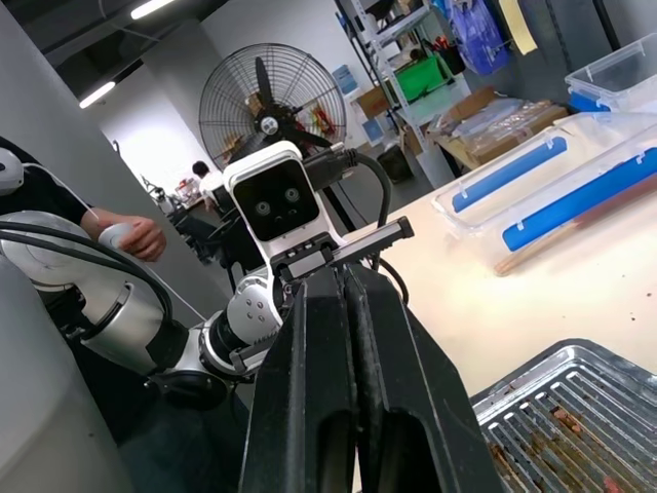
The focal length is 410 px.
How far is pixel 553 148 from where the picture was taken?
1.693ft

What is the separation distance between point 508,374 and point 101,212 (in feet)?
2.689

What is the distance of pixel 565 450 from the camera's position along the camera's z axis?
225 millimetres

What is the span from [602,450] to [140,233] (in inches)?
29.90

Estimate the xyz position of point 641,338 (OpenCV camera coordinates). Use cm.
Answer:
(21.3, 6.2, 26.7)

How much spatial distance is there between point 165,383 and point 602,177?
44.9 centimetres

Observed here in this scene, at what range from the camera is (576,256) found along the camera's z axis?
1.307 feet

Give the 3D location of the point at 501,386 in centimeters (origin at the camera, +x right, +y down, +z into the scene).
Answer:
(12.2, 9.5, 27.3)

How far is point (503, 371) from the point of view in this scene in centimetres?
30.0

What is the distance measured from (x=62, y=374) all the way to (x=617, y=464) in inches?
13.04

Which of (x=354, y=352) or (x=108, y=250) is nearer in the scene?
(x=354, y=352)

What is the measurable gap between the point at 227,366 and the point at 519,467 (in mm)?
239

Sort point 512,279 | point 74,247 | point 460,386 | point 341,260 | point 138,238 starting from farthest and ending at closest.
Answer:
point 138,238 → point 512,279 → point 74,247 → point 341,260 → point 460,386

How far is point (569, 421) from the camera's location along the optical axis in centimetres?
23.7

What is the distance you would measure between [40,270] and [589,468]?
37.2 cm

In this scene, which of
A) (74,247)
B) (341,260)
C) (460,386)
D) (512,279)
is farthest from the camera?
(512,279)

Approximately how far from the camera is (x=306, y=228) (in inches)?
8.98

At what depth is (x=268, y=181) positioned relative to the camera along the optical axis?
0.736 ft

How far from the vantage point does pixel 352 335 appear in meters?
0.073

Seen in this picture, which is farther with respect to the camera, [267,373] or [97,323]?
[97,323]

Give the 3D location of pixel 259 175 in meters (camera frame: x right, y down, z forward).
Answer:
(-0.035, -0.039, 0.222)

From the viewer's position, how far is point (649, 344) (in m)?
0.260
